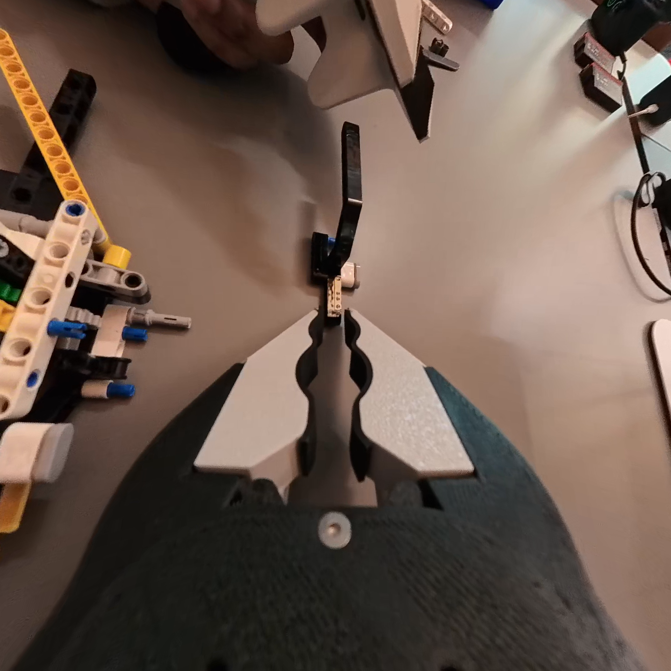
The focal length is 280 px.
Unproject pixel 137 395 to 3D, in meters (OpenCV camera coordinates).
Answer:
(-0.084, 0.025, 0.120)

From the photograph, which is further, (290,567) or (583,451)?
(583,451)

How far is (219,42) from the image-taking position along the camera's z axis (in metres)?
0.154

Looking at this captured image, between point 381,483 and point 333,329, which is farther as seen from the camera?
point 333,329

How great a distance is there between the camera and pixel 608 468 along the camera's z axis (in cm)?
19.6

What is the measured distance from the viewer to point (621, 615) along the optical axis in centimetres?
16.7

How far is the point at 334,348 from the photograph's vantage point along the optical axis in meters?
0.154

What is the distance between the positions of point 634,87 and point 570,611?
679 mm

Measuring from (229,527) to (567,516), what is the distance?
0.717ft

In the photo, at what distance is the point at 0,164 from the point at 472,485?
0.717 feet

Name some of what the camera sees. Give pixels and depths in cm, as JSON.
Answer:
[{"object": "long curved black beam", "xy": [351, 174], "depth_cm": 13.9}, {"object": "white board", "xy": [662, 381], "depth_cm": 23.7}, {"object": "loose grey pin", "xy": [163, 320], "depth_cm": 12.5}, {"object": "grey table", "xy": [217, 145], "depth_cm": 16.4}, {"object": "small black sub-assembly", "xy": [326, 261], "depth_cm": 15.6}]

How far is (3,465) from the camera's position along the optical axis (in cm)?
7.3

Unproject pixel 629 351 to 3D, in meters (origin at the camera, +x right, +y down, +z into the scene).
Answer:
(0.251, 0.014, 0.240)

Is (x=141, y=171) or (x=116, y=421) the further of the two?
(x=141, y=171)

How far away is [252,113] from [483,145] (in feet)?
0.658

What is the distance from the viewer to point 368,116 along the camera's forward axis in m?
0.213

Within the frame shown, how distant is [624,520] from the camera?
18.8 centimetres

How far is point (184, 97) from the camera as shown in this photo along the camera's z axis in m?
0.165
